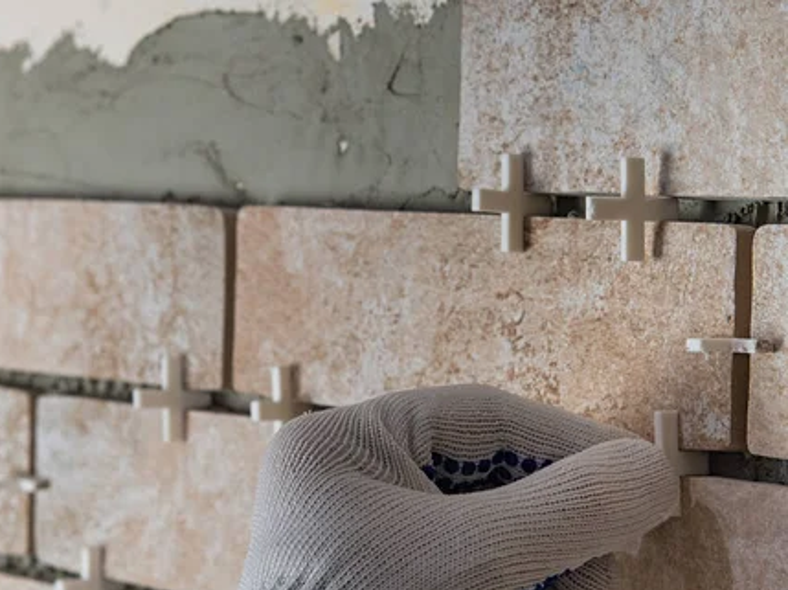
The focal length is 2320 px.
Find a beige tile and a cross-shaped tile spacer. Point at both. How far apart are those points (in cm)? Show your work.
Beige tile: pixel (491, 311), depth ≈ 90.7 cm
Cross-shaped tile spacer: pixel (632, 208), depth ≈ 85.6 cm
Difference across the image ≈ 6.0 cm
Depth difference = 90.7 - 85.6 = 5.1 cm
Straight-line distance = √(difference across the image² + depth difference²) = √(6.0² + 5.1²) = 7.9 cm
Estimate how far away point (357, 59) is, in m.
0.949
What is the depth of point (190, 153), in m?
1.010
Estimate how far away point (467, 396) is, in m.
0.831
